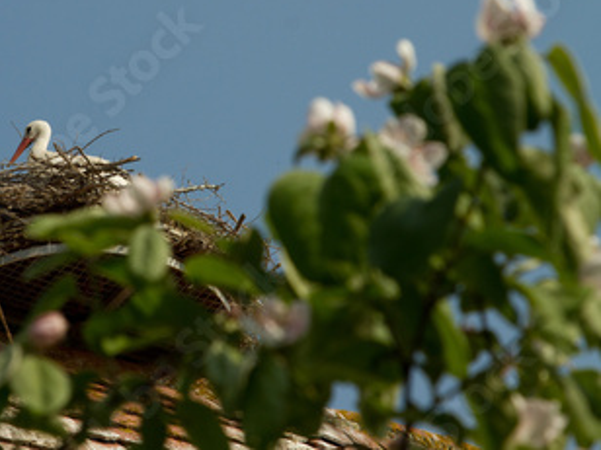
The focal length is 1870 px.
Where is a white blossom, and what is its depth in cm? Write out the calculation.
Pixel: (139, 195)
Edge pixels: (104, 207), (172, 184)
Apparent size = √((172 − 104)² + (207 − 184)²) = 72 px
Physical size ≈ 4.1 cm
Distance = focal length × physical size / apparent size = 1870 × 4.1 / 72 = 106.5 cm
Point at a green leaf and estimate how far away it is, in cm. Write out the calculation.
Pixel: (352, 209)
Edge pixels: (336, 275), (367, 154)
Apparent size = √((367 − 336)² + (275 − 154)²) = 125 px
Physical size ≈ 6.7 cm
Distance = focal length × physical size / apparent size = 1870 × 6.7 / 125 = 100.2 cm
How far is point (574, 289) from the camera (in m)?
1.003
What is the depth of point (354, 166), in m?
1.001
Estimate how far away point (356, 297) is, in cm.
99.6
